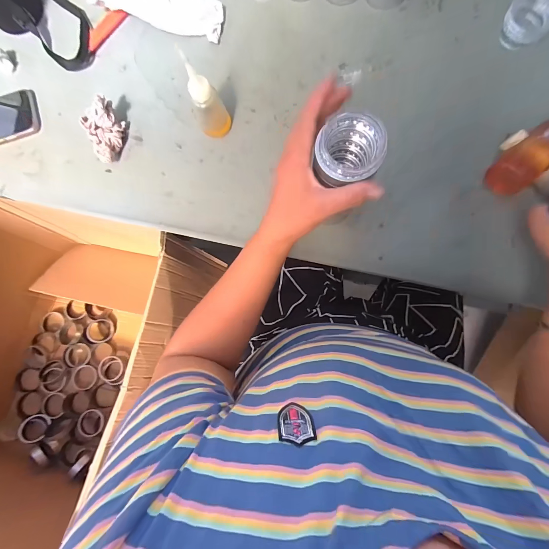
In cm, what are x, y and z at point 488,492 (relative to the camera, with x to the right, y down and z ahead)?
(15.5, 15.8, 20.2)

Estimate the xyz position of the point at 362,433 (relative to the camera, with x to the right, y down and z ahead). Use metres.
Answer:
(0.069, 0.125, 0.220)

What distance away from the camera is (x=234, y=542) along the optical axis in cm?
15.6

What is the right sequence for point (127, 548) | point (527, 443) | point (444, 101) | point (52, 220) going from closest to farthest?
point (127, 548) → point (527, 443) → point (444, 101) → point (52, 220)

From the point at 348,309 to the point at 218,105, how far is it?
0.418 meters

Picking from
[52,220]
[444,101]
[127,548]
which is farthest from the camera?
[52,220]

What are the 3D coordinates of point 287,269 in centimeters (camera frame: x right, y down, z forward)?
(2.3, -0.8, 48.9)

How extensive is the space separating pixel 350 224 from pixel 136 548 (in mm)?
424

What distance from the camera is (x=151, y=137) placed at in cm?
48.2

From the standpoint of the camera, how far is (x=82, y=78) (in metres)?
0.497

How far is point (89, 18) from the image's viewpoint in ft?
1.645

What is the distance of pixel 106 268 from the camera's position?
1.050 metres

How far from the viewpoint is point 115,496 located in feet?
0.592

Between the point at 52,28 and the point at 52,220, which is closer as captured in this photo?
the point at 52,28

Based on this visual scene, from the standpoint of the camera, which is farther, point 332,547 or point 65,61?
point 65,61

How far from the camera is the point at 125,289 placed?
3.673 feet

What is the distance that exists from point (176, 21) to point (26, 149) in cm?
34.1

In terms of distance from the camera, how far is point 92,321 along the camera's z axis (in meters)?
0.884

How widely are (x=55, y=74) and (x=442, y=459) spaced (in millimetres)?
773

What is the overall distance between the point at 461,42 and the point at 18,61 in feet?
2.483

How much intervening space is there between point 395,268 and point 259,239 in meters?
0.232

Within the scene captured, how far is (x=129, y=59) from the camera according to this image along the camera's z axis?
0.494 metres

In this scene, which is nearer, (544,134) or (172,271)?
(544,134)
